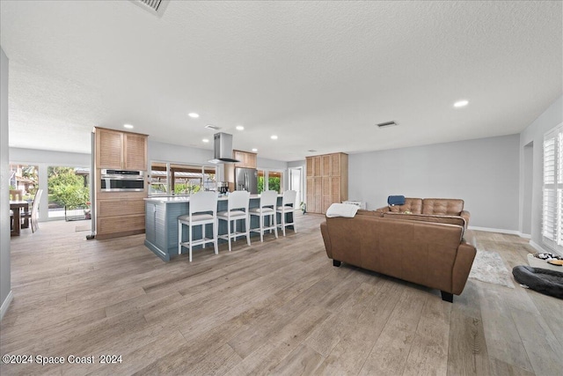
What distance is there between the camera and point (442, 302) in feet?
6.64

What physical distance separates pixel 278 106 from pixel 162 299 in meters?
3.05

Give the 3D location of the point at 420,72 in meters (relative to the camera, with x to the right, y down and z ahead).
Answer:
(1.60, -1.33, 2.32)

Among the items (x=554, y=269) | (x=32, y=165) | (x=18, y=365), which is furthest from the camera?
(x=32, y=165)

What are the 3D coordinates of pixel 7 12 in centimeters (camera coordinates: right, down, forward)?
(-212, -135, 155)

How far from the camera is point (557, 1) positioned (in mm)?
1416

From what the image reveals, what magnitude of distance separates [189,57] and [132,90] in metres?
1.34

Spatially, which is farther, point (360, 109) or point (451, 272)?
point (360, 109)

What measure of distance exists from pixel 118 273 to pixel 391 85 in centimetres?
441

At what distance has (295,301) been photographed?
6.70 ft

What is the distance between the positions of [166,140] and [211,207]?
12.3ft

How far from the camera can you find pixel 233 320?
1765mm

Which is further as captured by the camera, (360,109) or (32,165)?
(32,165)

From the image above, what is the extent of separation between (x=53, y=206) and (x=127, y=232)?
202 inches

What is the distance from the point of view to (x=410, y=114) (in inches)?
143

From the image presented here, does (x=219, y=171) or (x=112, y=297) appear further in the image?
(x=219, y=171)

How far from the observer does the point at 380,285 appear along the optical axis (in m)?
2.37

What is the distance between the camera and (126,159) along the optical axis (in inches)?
192

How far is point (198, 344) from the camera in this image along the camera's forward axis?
1487 mm

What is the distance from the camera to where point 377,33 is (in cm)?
172

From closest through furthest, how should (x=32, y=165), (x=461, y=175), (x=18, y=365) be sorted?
(x=18, y=365) < (x=461, y=175) < (x=32, y=165)

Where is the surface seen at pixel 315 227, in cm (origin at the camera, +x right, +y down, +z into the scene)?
(98, 114, 577)

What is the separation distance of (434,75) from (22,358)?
447 centimetres
